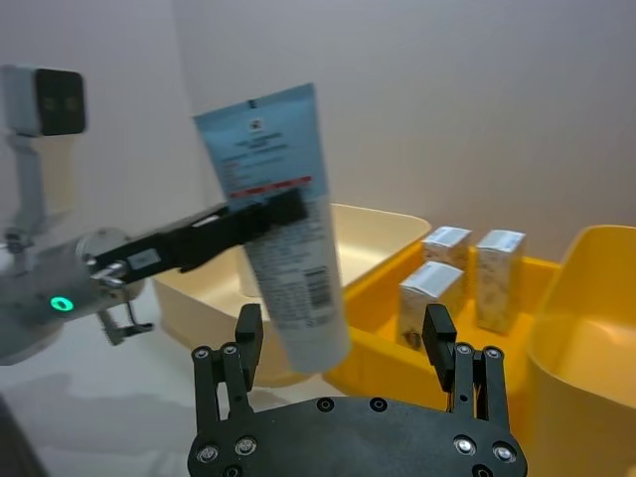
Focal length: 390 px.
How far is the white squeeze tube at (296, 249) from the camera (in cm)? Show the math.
Actual size ≈ 17.3 cm
Opposite edges: (253, 99), (330, 367)
Size in pixels = √((330 - 253)² + (367 - 99)²) = 279 px
Distance = focal length · actual size / size in pixels = 390 · 17.3 / 279 = 24.2 cm
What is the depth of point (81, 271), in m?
0.254
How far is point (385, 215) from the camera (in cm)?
62.1
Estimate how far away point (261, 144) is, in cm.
22.6
